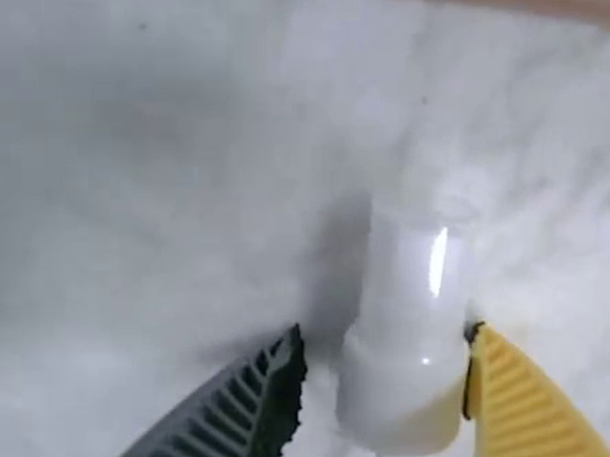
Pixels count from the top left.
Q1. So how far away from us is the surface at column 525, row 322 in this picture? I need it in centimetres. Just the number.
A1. 12.9

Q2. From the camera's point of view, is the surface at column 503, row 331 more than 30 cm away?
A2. No.

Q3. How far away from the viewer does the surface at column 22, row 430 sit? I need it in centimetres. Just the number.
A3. 14.2

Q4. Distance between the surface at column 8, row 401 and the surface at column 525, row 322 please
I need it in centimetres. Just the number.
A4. 11.3

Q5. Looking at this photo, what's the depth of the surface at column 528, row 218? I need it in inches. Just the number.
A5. 4.8

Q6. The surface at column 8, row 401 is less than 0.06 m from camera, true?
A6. No.

